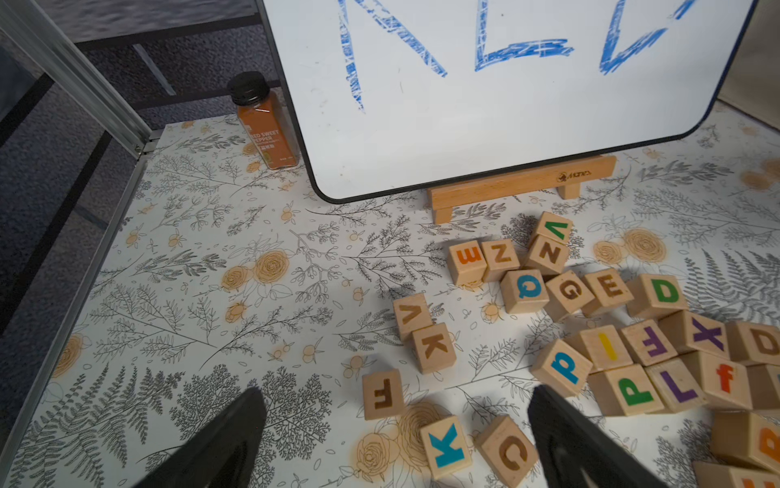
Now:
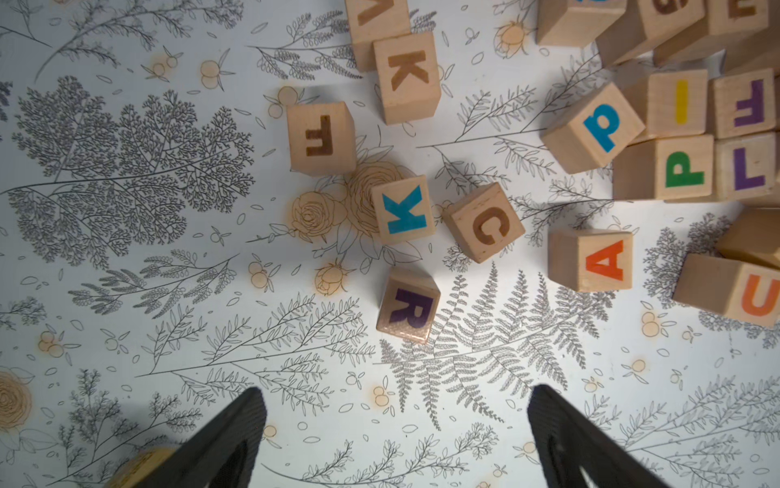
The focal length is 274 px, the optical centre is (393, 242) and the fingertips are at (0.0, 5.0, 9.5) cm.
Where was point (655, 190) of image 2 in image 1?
[622, 408]
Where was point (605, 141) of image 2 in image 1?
[571, 376]
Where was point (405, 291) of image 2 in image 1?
out of view
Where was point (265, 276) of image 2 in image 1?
out of view
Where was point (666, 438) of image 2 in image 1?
out of view
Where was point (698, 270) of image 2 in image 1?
[711, 478]
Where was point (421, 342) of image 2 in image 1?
out of view
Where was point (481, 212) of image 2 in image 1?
[502, 440]
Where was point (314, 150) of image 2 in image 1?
[380, 404]
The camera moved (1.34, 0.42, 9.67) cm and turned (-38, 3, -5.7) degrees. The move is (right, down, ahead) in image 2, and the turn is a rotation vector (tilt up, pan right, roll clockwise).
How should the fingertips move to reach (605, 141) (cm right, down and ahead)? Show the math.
Match in image 1: (571, 376)
Lens distortion: small
With the camera's turn undone = (571, 376) rotated by (38, -3, 5.7) degrees = (532, 198)
Shift in x = 532 − 605 = -73 px
Pixels from centre = 532 − 393 = 139 px
Depth = (focal length × move right − pixels from centre × move ahead) ÷ shift = (274 × 1.34 − 139 × 9.67) ÷ (-73) = (367.16 − 1344.13) ÷ (-73) = -976.97 ÷ (-73) = 13.4 cm
Right of the camera ≈ 10.4 cm
Down from the camera ≈ -4.6 cm
From the fingertips = (right, down, depth) − fingertips = (10.4, -4.6, 13.4) − (0.0, 5.0, 9.5) = (10.4, -9.6, 3.9) cm
Between the fingers? no
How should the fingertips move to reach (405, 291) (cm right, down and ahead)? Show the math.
Match in image 1: out of view, so can't triangulate
Depth ≈ 14.7 cm
Right of the camera = (x − centre x) × depth ÷ focal length = (405 − 393) × 14.7 ÷ 274 = 0.6 cm
Down from the camera = (y − centre y) × depth ÷ focal length = (291 − 242) × 14.7 ÷ 274 = 2.6 cm
From the fingertips = (right, down, depth) − fingertips = (0.6, 2.6, 14.7) − (0.0, 5.0, 9.5) = (0.6, -2.4, 5.2) cm
Between the fingers? no
